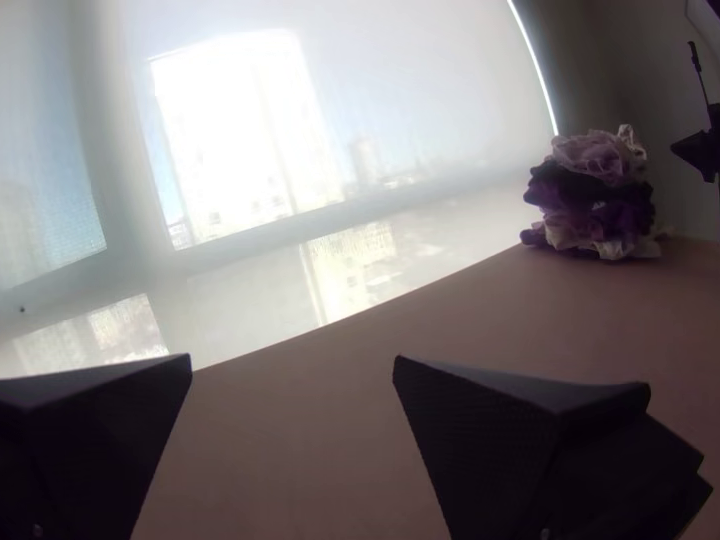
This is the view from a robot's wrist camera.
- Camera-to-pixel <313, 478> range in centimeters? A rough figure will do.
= 26
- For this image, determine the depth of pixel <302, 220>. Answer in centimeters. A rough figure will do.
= 71
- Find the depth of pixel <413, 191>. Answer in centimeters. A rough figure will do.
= 81
